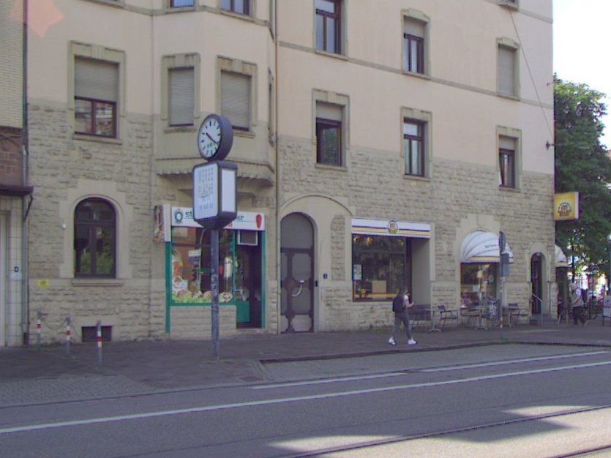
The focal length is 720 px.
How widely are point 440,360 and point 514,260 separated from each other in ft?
44.0

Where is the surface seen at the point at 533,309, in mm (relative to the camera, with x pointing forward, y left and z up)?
(28873, -9070, -3091)

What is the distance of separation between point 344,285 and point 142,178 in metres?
7.47

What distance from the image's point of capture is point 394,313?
65.0 feet

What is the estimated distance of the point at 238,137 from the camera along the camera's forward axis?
19.9m

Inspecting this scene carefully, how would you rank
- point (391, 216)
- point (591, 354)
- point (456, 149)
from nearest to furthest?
point (591, 354) < point (391, 216) < point (456, 149)

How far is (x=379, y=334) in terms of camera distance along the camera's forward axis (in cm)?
2048

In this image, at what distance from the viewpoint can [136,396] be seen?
35.1 ft

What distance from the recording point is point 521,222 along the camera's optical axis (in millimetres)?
28769

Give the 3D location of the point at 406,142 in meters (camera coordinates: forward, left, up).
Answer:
(25.61, -3.53, 2.90)

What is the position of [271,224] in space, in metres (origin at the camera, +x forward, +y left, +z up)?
(21.53, 1.02, 0.10)

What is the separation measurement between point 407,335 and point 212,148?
7.85 meters

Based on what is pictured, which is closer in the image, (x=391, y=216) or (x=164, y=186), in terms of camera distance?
(x=164, y=186)

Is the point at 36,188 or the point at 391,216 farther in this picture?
the point at 391,216

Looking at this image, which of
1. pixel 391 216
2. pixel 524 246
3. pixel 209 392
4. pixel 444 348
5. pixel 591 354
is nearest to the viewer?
pixel 209 392

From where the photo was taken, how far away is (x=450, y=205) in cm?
2640

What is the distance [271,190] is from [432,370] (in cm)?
920

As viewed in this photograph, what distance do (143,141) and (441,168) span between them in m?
11.6

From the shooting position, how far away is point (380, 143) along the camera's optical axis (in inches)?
962

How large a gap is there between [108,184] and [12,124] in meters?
2.70

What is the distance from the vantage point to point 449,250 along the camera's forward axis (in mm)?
26244

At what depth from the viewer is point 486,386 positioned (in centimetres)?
1098

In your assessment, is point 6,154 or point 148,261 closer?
point 6,154
